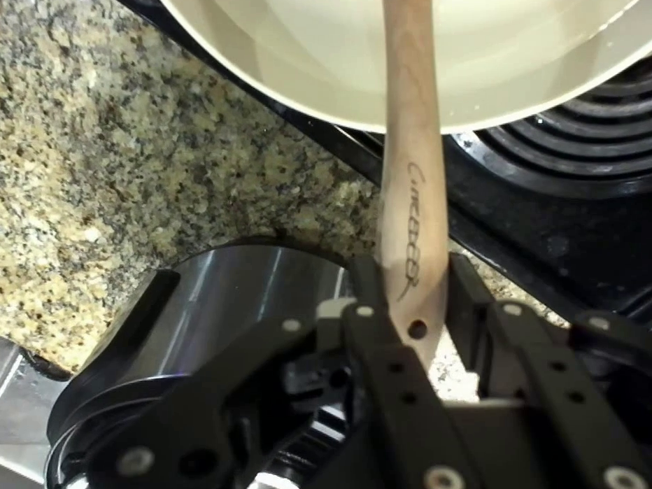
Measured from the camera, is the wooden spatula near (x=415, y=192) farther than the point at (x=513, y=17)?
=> No.
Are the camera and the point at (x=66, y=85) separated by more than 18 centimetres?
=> Yes.
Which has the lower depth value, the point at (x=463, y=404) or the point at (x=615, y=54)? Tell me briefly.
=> Looks like the point at (x=463, y=404).
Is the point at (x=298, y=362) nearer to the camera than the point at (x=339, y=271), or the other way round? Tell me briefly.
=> The point at (x=298, y=362) is nearer.
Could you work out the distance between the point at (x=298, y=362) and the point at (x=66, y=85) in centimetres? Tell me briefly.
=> I'd say 35.9 centimetres.
